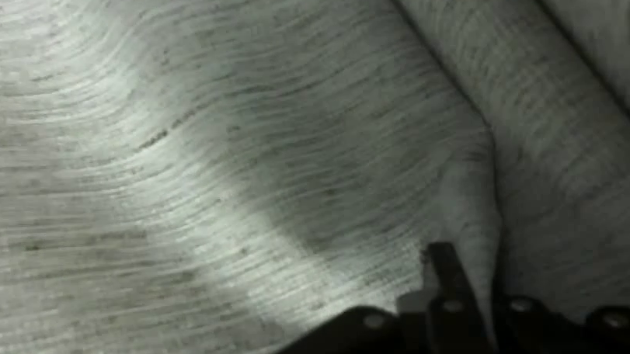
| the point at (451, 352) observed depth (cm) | 10 |
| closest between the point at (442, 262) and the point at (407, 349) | point at (407, 349) |
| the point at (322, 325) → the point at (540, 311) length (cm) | 5 |
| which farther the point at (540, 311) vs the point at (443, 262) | point at (443, 262) |
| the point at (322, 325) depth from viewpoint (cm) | 12 |
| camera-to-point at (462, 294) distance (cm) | 13 |
